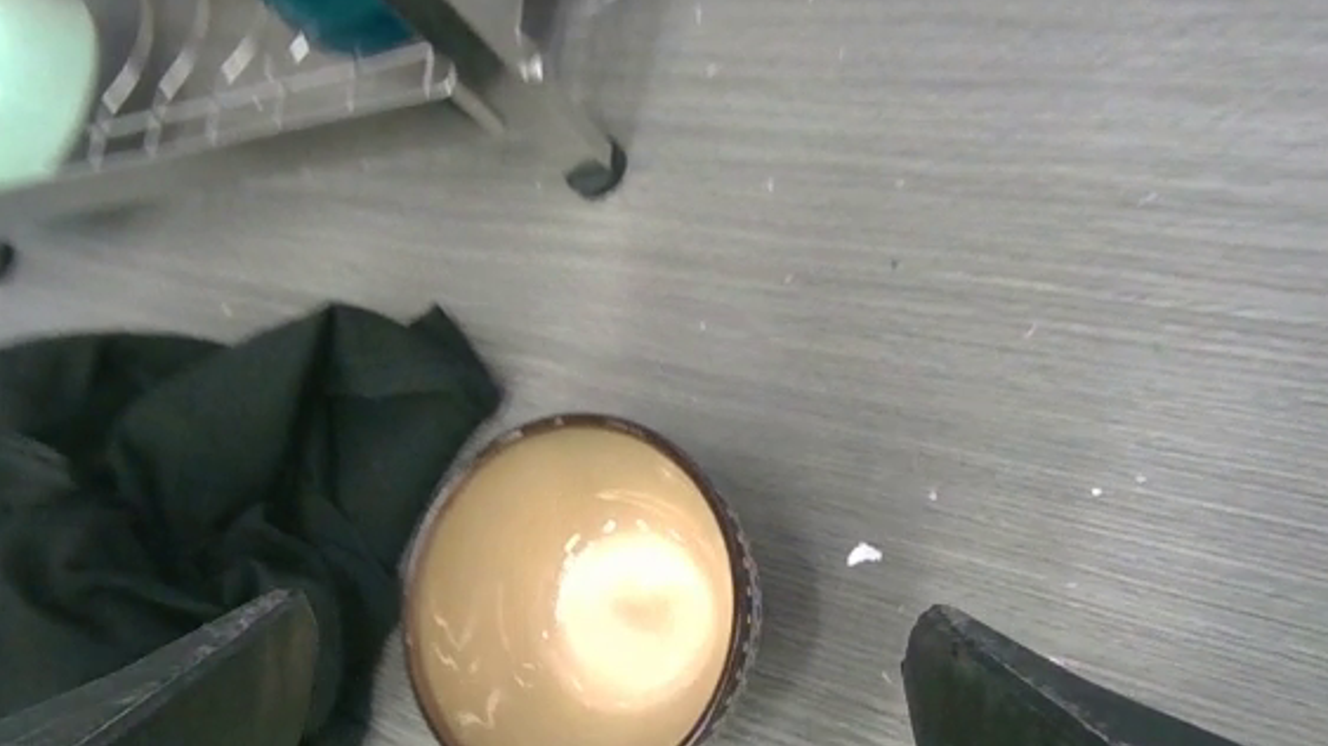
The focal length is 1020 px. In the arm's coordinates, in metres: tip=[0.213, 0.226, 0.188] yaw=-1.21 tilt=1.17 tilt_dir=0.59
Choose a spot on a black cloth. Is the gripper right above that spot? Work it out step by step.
Black cloth: at (258, 454)
Spot straight below the gripper: (895, 689)
Gap right in the image ≈ -0.214 m
Gap up in the image ≈ 0.087 m
Image right, in the arm's axes = (cos(yaw), sin(yaw)) = (cos(-1.21), sin(-1.21)) = (0.353, -0.936)
Image up, in the arm's axes = (-sin(yaw), cos(yaw)) = (0.936, 0.353)
Move = gap right × image right + gap up × image up = -0.214 × (0.353, -0.936) + 0.087 × (0.936, 0.353) = (0.006, 0.231) m
Target = tip + move = (0.213, 0.226) + (0.006, 0.231) = (0.219, 0.457) m
Length of the move = √(0.006² + 0.231²) = 0.231 m
Lined up (within 0.02 m)? 0.231 ≥ 0.02, so no
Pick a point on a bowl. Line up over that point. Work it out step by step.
Bowl: at (583, 591)
Spot straight below the gripper: (895, 689)
Gap right in the image ≈ -0.099 m
Gap up in the image ≈ 0.034 m
Image right, in the arm's axes = (cos(yaw), sin(yaw)) = (cos(-1.21), sin(-1.21)) = (0.353, -0.936)
Image up, in the arm's axes = (-sin(yaw), cos(yaw)) = (0.936, 0.353)
Move = gap right × image right + gap up × image up = -0.099 × (0.353, -0.936) + 0.034 × (0.936, 0.353) = (-0.003, 0.105) m
Target = tip + move = (0.213, 0.226) + (-0.003, 0.105) = (0.210, 0.331) m
Length of the move = √((-0.003)² + 0.105²) = 0.105 m
Lined up before the move (within 0.02 m)? 0.105 ≥ 0.02, so no
